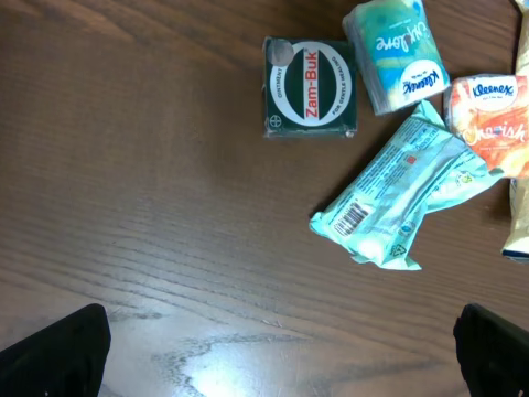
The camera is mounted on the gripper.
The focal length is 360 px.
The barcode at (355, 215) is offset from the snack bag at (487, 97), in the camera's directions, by 10 centimetres to the left, 8 centimetres down and 1 centimetre back.
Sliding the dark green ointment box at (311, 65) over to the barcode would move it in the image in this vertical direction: down.
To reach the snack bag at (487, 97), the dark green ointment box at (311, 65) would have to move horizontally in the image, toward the right.
